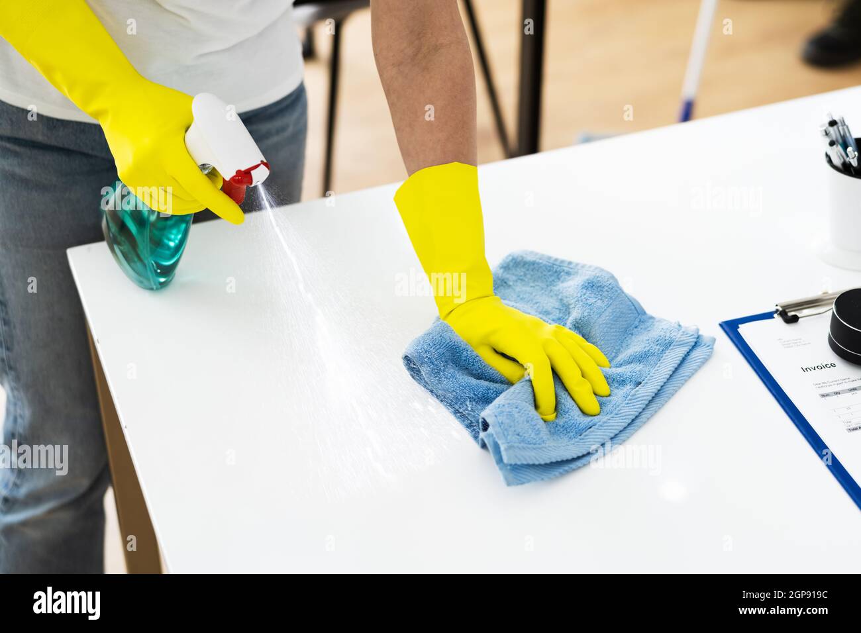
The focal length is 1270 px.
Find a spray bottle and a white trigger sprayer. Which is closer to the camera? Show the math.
Spray bottle: at (169, 234), depth ≈ 126.6 cm
White trigger sprayer: at (224, 146), depth ≈ 114.2 cm
Compare the depths: 114.2 < 126.6
Closer: white trigger sprayer
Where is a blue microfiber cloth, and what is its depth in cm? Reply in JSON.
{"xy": [512, 406], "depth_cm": 111.5}
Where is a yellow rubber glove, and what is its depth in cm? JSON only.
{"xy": [474, 300], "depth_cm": 123.4}
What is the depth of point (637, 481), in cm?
109.8
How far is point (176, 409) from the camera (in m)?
1.170
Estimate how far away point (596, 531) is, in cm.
106.3
